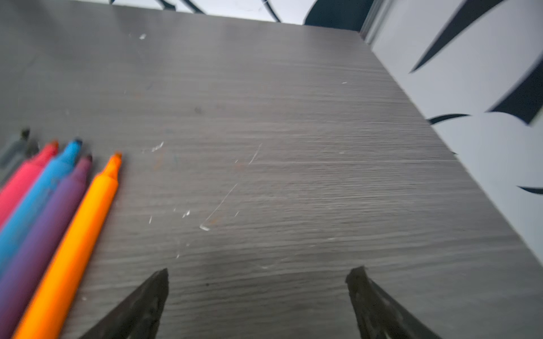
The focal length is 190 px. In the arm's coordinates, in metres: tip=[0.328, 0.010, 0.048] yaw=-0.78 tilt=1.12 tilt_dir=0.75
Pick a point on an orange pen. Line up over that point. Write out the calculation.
Orange pen: pixel (73, 243)
Where the gripper would land: (254, 292)
Error right in the picture ≈ -0.120 m
Error up in the picture ≈ 0.025 m
Picture right, in the arm's axes = (cos(yaw), sin(yaw)) = (cos(-0.78), sin(-0.78)) = (0.711, -0.703)
Picture up, in the arm's axes = (-sin(yaw), cos(yaw)) = (0.703, 0.711)
Move = error right × picture right + error up × picture up = -0.120 × (0.711, -0.703) + 0.025 × (0.703, 0.711) = (-0.068, 0.102) m
New position = tip + move = (0.328, 0.010) + (-0.068, 0.102) = (0.260, 0.112) m
Length of the move = √((-0.068)² + 0.102²) = 0.123 m
Lined up before the move (within 0.02 m)? 0.123 ≥ 0.02, so no
